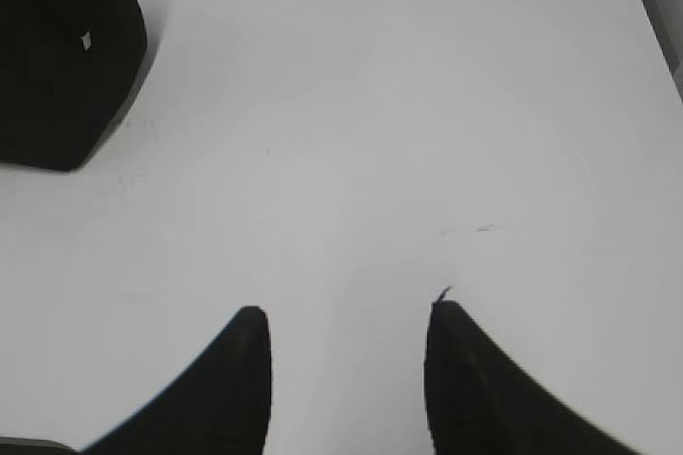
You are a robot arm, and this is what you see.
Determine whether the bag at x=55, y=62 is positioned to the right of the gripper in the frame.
No.
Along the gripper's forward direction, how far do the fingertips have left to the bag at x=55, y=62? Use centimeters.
29.9
